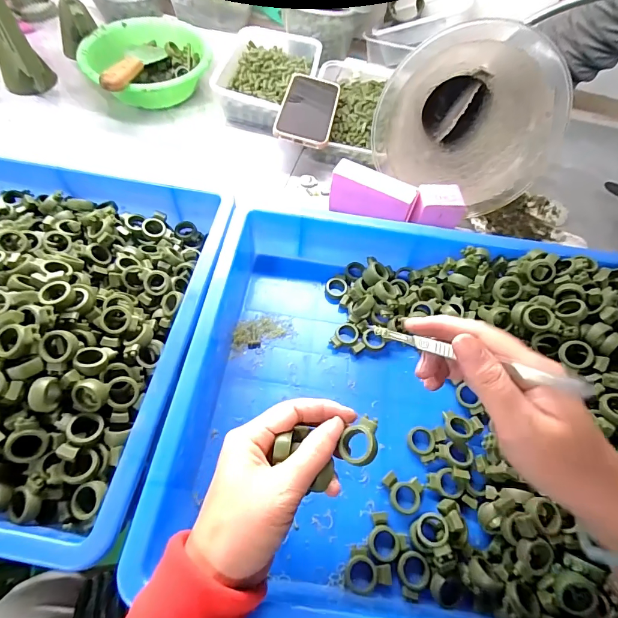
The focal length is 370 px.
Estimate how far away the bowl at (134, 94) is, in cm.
62.3
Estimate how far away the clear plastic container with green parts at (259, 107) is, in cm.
64.3
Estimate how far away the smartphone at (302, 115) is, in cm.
55.5
